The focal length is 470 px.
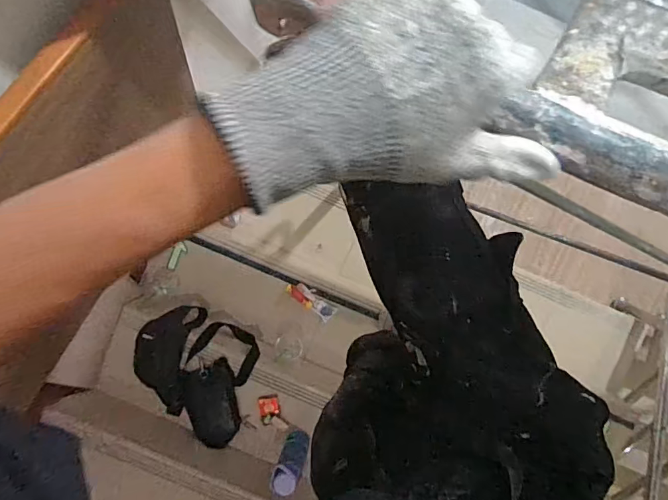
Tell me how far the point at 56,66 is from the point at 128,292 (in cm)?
89.1

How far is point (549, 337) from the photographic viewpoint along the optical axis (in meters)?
1.774

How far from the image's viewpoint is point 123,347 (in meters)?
1.518

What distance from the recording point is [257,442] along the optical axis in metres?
1.528

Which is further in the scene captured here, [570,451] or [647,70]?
[570,451]

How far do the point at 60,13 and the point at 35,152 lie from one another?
27.1 centimetres

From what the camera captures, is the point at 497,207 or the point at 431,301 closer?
the point at 431,301

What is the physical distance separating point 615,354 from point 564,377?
1.481m

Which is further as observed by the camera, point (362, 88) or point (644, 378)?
point (644, 378)

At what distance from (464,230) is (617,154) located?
0.250 m

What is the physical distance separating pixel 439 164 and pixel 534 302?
5.583ft

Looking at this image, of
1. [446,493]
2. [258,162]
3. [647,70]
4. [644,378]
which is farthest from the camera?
[644,378]

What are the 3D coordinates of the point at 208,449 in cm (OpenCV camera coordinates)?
(-39.3, 62.9, 153.5)

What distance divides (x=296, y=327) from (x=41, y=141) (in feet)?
3.538

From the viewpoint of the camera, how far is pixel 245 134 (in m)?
0.212

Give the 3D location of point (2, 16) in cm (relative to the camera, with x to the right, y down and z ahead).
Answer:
(-52.1, -37.0, 76.5)

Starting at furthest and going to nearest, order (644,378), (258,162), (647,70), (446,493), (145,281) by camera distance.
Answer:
(644,378) → (145,281) → (446,493) → (647,70) → (258,162)

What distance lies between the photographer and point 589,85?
270 mm

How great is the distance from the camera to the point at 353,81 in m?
0.216

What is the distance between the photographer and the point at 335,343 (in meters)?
1.627

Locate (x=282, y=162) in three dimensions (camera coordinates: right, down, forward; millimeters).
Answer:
(-24, -41, 222)

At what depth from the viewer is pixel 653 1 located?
25.1 cm

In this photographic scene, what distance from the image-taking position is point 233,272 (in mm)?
1736
